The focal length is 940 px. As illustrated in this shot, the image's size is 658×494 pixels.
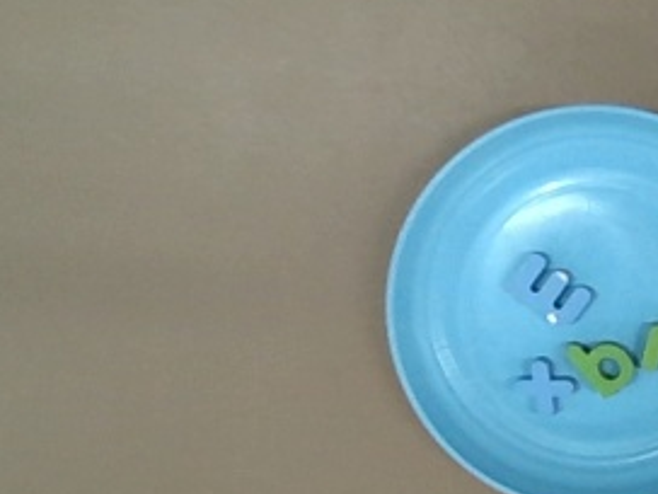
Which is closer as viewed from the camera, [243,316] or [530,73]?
[530,73]

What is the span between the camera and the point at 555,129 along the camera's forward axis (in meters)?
0.43

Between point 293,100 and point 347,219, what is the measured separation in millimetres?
66

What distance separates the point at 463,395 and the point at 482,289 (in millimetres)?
56

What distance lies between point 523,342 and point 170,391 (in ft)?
0.66

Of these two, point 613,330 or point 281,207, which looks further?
point 281,207

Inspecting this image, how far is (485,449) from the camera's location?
466 millimetres

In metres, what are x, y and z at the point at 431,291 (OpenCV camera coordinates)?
(0.052, 0.022, 0.467)

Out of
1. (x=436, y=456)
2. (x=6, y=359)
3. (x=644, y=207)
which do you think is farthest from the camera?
(x=6, y=359)

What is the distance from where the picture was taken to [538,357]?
462 mm

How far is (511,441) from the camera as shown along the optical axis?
1.530ft

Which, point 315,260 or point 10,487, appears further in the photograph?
point 10,487

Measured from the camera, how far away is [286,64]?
488 mm

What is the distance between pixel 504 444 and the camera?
46.6 cm

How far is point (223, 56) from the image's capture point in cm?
49.9

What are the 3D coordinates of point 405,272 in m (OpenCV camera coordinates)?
(0.038, 0.013, 0.461)

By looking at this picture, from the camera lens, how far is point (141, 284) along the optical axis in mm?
533

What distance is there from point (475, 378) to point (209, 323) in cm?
14.9

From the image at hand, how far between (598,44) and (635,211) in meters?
0.08

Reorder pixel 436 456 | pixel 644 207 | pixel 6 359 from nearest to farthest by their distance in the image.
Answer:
1. pixel 644 207
2. pixel 436 456
3. pixel 6 359

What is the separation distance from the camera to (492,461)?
46.4cm

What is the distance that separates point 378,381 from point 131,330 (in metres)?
0.14

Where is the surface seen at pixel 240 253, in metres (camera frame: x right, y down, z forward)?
(-0.045, 0.003, 0.511)
